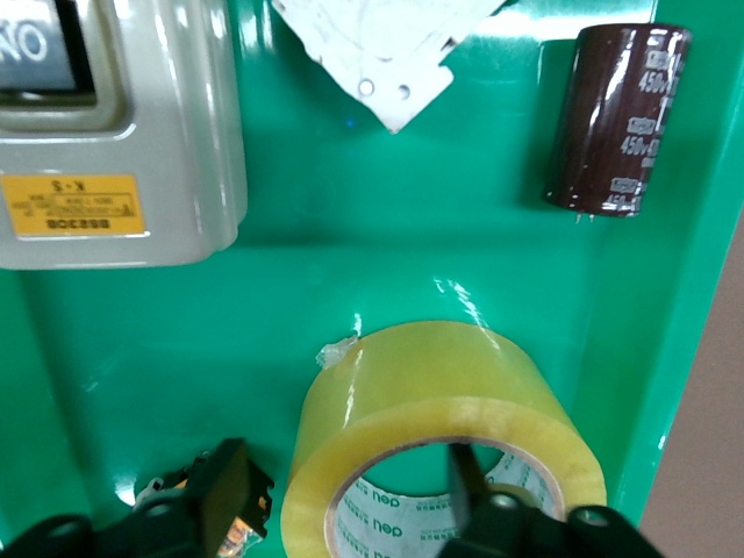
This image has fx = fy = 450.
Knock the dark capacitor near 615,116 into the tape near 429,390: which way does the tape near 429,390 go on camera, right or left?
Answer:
left
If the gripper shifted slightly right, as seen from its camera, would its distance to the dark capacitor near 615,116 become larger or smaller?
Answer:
smaller
